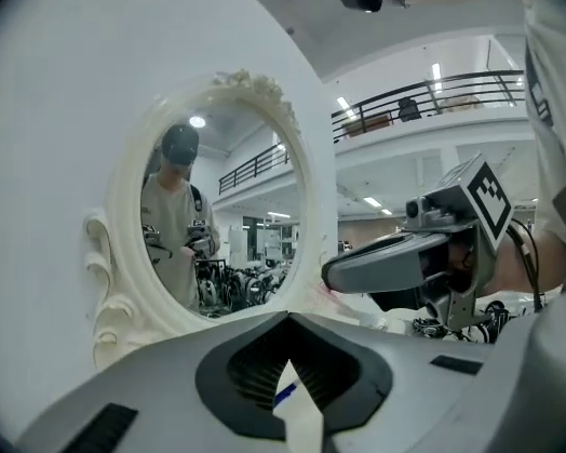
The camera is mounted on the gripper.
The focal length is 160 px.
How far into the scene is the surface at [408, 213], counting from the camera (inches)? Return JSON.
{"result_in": 6.1}
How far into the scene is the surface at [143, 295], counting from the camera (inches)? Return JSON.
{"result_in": 7.9}
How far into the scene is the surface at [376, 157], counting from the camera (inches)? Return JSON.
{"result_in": 90.1}
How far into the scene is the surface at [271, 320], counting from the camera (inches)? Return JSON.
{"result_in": 3.7}
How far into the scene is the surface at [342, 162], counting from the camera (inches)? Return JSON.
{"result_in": 107.4}
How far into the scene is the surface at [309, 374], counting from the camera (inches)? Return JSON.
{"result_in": 3.1}
